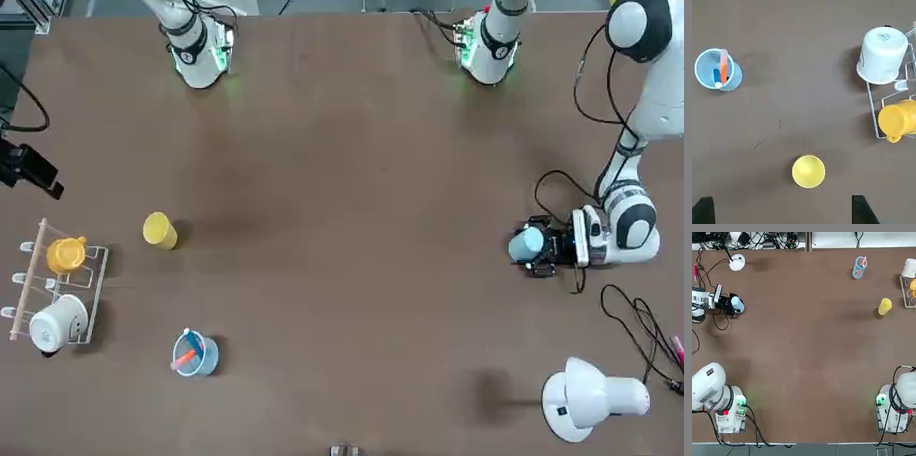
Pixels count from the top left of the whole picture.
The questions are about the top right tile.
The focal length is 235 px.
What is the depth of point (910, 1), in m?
0.604
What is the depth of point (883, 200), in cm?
62.0
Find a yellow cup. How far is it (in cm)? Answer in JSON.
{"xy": [809, 171], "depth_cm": 58.0}
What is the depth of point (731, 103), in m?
0.618
